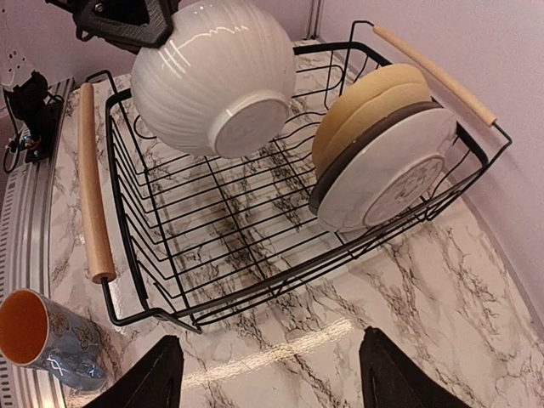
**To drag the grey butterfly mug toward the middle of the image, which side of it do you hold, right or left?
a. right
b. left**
a. right

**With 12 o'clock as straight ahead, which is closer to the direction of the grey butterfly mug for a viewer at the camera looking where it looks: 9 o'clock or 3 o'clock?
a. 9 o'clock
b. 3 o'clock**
a. 9 o'clock

